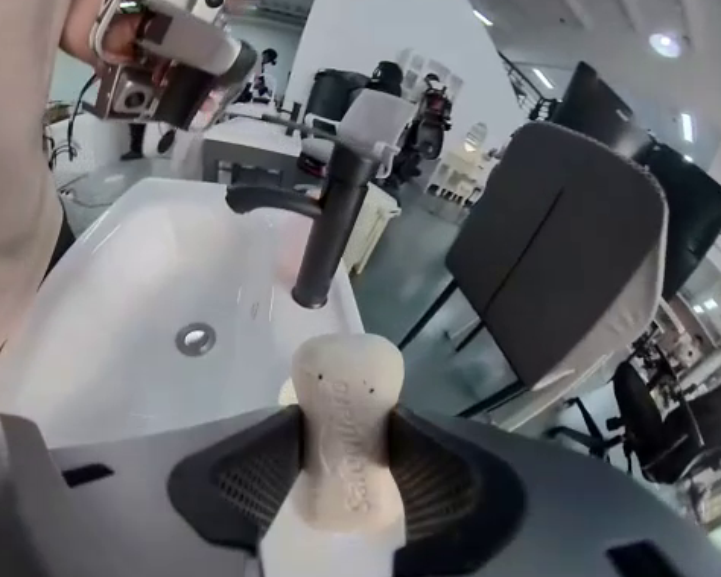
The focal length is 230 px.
Kindly provide the distance between pixel (426,366) and the black faucet at (332,232).
a. 540 millimeters
b. 873 millimeters
b. 873 millimeters

Is the drain at (195,341) in front of pixel (426,366), as seen from the camera?
a. Yes
b. No
a. Yes

What's the depth to pixel (546,366)?
a. 496 millimeters
b. 346 millimeters
b. 346 millimeters

Depth of the soap at (346,375) from the viewer?
a. 202 millimeters
b. 94 millimeters
b. 94 millimeters

